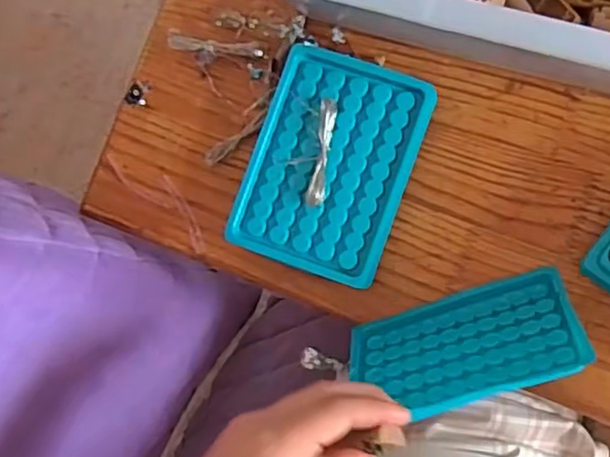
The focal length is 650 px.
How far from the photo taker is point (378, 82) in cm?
40.7

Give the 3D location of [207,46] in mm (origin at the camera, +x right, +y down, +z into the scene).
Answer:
(-59, -118, 447)

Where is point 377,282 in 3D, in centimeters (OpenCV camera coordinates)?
(4.8, 3.5, 41.2)

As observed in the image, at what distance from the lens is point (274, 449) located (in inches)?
11.43

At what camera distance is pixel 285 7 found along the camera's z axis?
0.442m

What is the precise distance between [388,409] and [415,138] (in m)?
0.171

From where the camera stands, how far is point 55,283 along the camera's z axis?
0.381 m

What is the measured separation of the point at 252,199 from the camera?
1.386ft

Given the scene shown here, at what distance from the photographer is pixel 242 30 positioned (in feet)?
1.475

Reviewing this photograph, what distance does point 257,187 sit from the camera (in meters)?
0.422

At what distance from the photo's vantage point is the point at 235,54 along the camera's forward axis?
0.445 m

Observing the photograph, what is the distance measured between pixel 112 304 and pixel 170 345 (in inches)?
2.88

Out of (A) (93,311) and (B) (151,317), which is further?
(B) (151,317)

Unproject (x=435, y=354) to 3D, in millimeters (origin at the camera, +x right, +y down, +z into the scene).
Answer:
(76, 72, 363)

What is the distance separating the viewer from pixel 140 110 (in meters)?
0.469

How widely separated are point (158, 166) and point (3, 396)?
171 millimetres

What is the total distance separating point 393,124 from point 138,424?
28.1 centimetres

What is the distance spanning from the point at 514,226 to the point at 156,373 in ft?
0.878

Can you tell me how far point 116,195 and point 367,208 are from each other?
17.8cm
